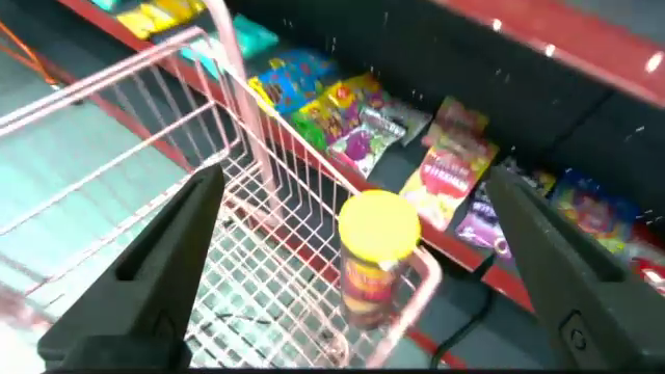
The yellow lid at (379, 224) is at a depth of 28.7 cm.
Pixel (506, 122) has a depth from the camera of 72.8 cm.
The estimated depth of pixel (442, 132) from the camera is 75.0 cm.
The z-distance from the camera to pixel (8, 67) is 142.5 cm.
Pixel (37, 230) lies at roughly 112.9 cm from the camera.
